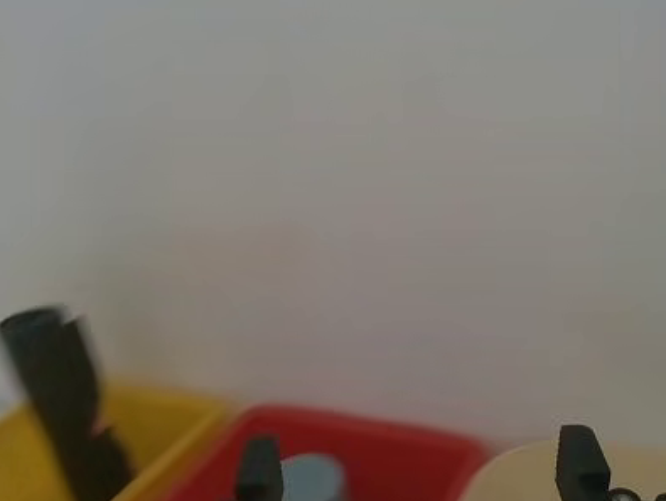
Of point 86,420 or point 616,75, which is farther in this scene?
point 86,420

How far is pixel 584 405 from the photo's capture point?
0.38 metres

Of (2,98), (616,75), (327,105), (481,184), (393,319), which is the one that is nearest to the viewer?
(616,75)

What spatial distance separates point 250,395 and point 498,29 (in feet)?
1.05

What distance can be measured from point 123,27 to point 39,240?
0.680ft

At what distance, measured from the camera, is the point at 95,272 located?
0.54 meters

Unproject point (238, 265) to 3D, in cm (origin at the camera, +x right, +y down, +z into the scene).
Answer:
(-6.4, 1.1, 46.8)

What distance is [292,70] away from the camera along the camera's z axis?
39.4 cm

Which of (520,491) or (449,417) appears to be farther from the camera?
(449,417)

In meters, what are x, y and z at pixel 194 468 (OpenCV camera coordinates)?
(-0.093, 0.147, 0.447)

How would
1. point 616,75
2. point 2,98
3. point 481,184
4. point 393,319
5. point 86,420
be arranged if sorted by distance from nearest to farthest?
point 616,75 → point 481,184 → point 393,319 → point 86,420 → point 2,98

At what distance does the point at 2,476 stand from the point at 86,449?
10.5cm

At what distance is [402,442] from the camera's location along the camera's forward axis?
0.42 m

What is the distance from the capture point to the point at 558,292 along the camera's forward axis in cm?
36.1

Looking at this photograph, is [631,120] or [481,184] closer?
[631,120]

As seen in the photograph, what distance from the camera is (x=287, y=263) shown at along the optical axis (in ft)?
1.47

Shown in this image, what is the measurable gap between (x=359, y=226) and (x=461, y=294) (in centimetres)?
7.4

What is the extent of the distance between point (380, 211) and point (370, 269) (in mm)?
40

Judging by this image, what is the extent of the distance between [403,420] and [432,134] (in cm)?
19.8

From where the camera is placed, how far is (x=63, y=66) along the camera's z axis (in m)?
0.48

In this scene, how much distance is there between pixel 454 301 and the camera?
1.298ft

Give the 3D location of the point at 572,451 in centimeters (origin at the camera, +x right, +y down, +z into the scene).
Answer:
(5.9, 4.9, 15.6)

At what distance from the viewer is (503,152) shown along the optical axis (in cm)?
34.9
